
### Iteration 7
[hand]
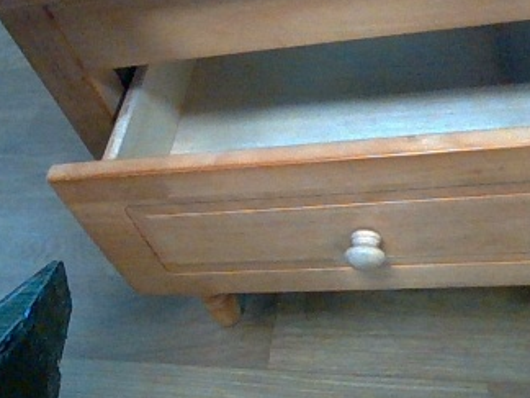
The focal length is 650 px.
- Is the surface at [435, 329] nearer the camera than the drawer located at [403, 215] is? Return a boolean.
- False
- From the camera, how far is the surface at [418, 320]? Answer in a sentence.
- The camera sees the surface at [418, 320] at a depth of 0.707 m.
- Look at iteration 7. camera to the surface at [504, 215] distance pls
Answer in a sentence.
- The estimated depth of the surface at [504, 215] from the camera is 0.363 m.

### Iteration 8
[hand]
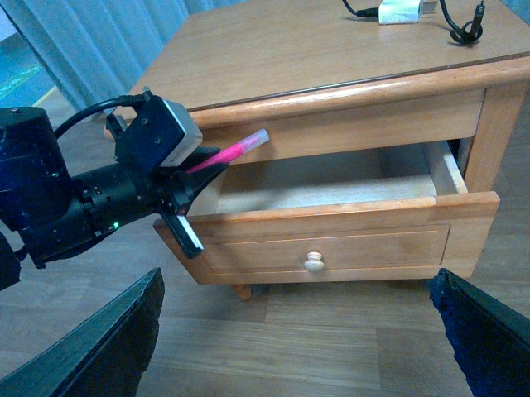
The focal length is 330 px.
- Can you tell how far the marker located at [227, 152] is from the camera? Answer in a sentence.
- The z-distance from the camera to the marker located at [227, 152] is 0.332 m.
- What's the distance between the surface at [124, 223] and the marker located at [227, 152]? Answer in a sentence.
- The distance of the surface at [124, 223] from the marker located at [227, 152] is about 0.118 m.
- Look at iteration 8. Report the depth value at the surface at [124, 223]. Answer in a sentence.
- Along the camera's viewing axis, the surface at [124, 223] is 0.280 m out.
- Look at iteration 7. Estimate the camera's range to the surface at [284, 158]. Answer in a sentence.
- From the lens, the surface at [284, 158] is about 0.349 m away.
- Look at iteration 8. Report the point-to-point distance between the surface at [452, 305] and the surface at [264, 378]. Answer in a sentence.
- The surface at [452, 305] and the surface at [264, 378] sit about 0.617 m from each other.
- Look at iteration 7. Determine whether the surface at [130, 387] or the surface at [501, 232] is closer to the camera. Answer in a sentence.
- Between the surface at [130, 387] and the surface at [501, 232], the one that comes first in depth is the surface at [501, 232].
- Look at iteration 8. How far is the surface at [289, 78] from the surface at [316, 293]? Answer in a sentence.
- Measured point to point, the surface at [289, 78] and the surface at [316, 293] are 0.490 m apart.
